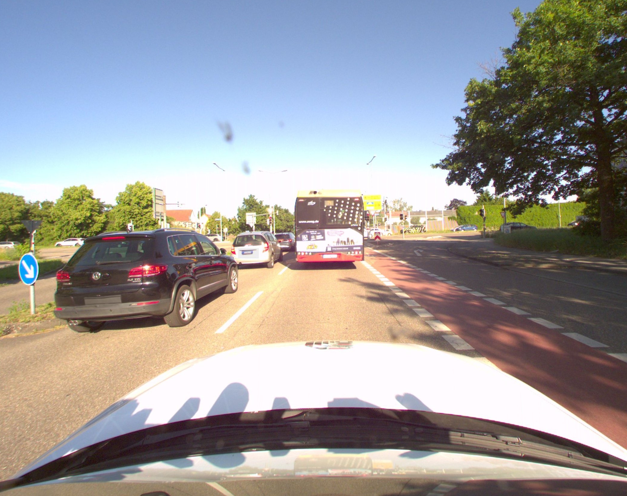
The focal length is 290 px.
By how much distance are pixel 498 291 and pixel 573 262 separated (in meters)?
5.95

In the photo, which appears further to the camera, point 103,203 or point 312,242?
point 103,203

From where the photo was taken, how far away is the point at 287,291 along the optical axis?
760 cm

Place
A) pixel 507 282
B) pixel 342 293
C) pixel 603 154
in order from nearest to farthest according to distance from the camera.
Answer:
pixel 342 293 < pixel 507 282 < pixel 603 154

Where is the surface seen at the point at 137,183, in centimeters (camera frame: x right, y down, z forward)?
(-3564, -1308, 6010)

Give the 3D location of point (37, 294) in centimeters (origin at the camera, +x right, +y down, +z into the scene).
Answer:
(-860, 139, 960)

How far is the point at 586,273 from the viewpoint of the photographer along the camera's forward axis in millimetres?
8598

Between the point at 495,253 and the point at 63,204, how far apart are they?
73.0 m

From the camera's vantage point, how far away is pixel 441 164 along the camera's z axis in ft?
49.8

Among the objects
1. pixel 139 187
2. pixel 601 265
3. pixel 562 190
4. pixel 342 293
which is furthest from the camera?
pixel 139 187

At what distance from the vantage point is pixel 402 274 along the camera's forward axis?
31.8 ft

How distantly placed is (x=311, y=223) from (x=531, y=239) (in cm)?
1272

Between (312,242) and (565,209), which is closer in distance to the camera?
(312,242)

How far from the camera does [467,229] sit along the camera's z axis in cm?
5185

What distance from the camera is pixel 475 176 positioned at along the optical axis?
15.3m

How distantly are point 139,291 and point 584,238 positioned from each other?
687 inches

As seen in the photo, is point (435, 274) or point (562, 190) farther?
point (562, 190)

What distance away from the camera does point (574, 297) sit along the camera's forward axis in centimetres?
613

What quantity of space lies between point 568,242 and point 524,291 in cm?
962

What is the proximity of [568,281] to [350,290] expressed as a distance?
6.18 metres

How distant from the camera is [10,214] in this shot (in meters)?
57.1

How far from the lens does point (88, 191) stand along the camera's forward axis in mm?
61587

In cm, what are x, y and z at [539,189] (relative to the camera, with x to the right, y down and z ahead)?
(1345, -345, 1660)
